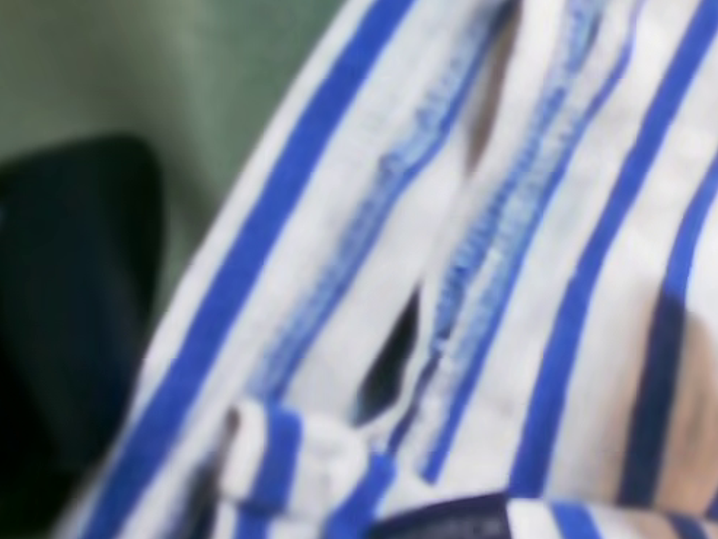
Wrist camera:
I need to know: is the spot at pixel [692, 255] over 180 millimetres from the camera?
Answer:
no
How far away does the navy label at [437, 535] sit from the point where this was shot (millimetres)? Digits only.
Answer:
101
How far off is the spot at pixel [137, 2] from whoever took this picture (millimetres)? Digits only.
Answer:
120
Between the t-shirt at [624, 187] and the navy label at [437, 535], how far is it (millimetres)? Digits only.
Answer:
60
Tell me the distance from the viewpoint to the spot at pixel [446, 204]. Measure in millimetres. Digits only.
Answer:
115
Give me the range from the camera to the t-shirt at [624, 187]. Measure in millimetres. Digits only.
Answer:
121
